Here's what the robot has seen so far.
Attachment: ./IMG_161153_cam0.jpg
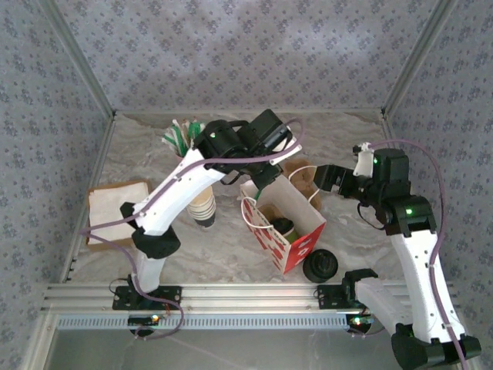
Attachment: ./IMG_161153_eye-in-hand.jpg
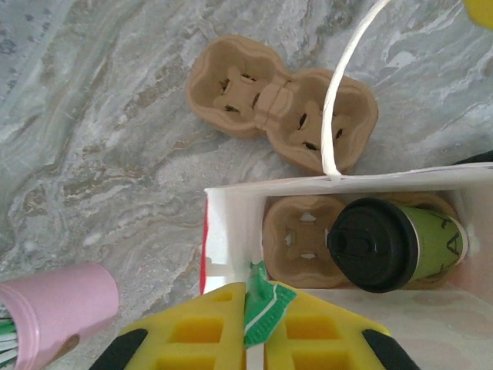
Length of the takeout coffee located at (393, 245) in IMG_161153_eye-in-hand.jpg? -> 5.2 in
